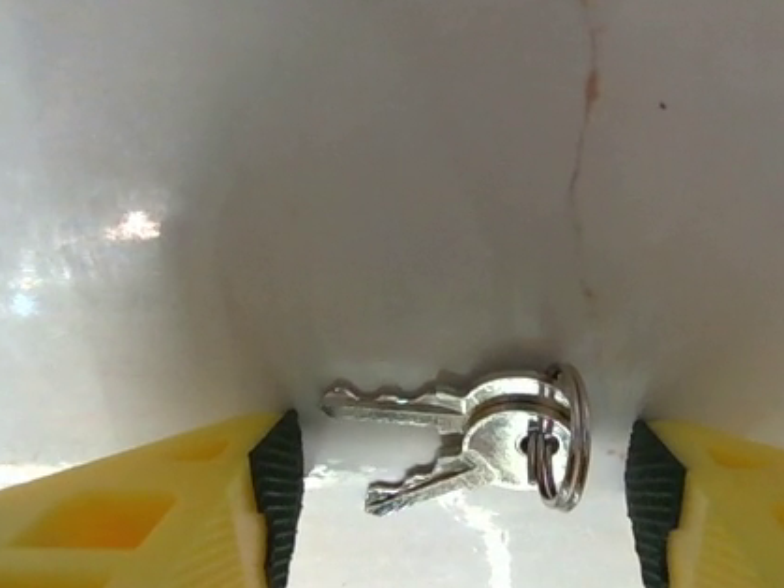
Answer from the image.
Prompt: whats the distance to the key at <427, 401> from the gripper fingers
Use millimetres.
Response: 11 mm in a straight line.

